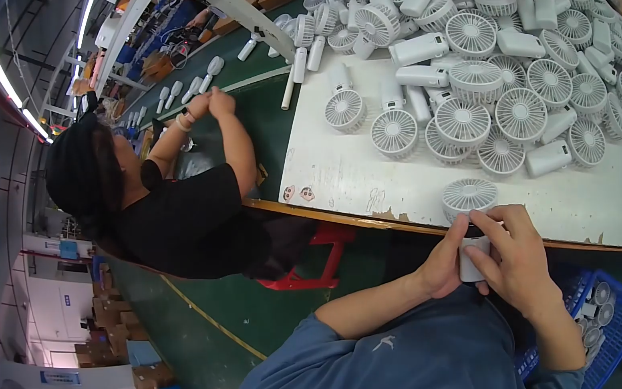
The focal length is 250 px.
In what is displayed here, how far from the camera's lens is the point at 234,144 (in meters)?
0.655

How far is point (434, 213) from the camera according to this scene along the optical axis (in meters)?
0.383

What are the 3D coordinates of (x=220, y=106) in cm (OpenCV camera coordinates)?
(-28.3, -26.8, 69.5)

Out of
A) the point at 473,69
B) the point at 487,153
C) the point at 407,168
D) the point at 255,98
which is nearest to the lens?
the point at 473,69

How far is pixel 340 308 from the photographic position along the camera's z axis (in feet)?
1.245

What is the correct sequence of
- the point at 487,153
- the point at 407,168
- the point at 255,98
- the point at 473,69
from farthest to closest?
the point at 255,98 → the point at 407,168 → the point at 487,153 → the point at 473,69

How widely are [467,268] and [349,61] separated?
50.6 cm

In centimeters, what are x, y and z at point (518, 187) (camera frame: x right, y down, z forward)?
(34.4, -1.0, 30.3)

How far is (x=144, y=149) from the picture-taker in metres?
1.343

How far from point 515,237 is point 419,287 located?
5.64 inches

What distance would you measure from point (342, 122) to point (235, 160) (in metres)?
0.308

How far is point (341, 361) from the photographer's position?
0.805ft

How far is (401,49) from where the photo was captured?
0.346 meters

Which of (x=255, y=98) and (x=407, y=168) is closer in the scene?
(x=407, y=168)

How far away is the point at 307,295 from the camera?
1.363 meters

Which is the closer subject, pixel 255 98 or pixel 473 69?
pixel 473 69

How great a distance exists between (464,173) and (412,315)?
271 millimetres

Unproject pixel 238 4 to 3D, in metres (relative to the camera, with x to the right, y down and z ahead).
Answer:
(-0.167, -0.413, 0.406)

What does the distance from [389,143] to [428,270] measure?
0.756 feet

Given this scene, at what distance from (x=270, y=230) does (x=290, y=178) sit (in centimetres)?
28.2

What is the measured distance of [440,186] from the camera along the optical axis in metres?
0.383

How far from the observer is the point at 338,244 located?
1.169 metres
